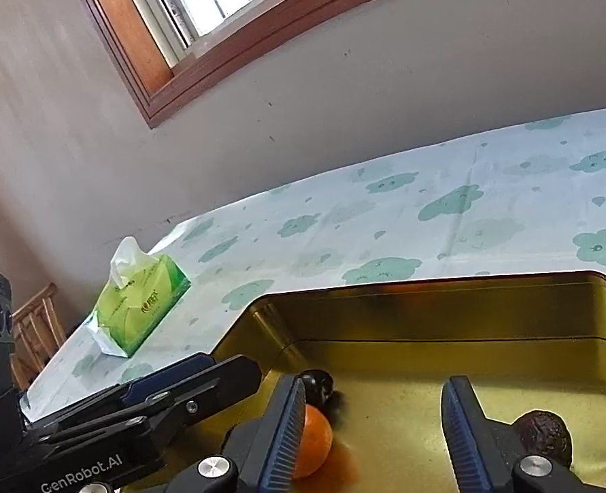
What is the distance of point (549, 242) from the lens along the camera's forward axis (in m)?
0.262

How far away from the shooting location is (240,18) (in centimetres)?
75.7

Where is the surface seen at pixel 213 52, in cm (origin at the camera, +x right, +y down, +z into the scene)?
(-18.4, -37.7, 74.5)

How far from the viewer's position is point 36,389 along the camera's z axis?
22.34 inches

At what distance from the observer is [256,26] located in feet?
2.181

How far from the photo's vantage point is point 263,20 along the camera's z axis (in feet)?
2.140

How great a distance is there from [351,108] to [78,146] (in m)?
0.980

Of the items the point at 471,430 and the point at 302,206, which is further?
the point at 302,206

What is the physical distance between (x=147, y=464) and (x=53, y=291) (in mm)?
1318

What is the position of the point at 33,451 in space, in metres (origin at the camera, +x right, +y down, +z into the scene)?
(-0.104, 0.071, 0.119)

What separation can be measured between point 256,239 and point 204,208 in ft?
1.775

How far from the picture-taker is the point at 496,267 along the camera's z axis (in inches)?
10.68

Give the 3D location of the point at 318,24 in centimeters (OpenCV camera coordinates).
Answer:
(1.3, -36.1, 61.4)

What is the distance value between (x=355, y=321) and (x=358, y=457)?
0.297 feet

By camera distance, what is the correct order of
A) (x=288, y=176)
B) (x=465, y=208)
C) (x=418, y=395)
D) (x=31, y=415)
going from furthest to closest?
(x=288, y=176) → (x=31, y=415) → (x=465, y=208) → (x=418, y=395)

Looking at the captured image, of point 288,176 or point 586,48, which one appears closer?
point 586,48

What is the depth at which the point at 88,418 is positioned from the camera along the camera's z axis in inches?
7.43

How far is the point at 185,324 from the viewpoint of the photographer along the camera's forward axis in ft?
1.498

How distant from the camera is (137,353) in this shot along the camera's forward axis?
464 millimetres

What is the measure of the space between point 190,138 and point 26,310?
0.867 m

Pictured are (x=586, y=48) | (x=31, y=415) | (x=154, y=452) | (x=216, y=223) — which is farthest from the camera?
(x=216, y=223)

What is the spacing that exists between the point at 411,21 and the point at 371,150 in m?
0.240

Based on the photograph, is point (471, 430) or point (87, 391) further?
point (87, 391)
